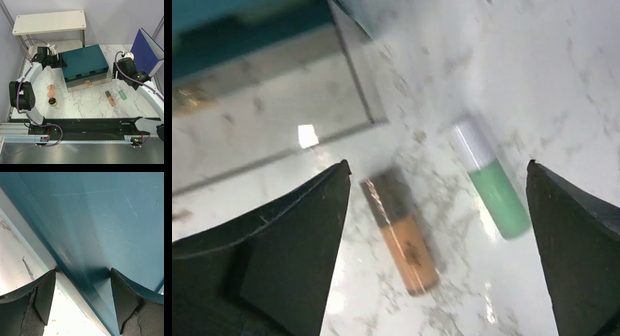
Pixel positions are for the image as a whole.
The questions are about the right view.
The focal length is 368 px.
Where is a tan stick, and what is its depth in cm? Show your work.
Location: (401, 233)
Edge pixels: (378, 173), (428, 289)
Size in pixels = sqrt((428 - 378)**2 + (289 - 173)**2) = 126 px
True size ~ 11.5 cm
Distance = focal length * true size / size in pixels = 368 * 11.5 / 126 = 33.6 cm
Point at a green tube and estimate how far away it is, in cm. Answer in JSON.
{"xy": [491, 181], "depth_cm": 32.9}
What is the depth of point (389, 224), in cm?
32.8
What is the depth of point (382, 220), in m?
0.33
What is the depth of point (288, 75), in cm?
35.7
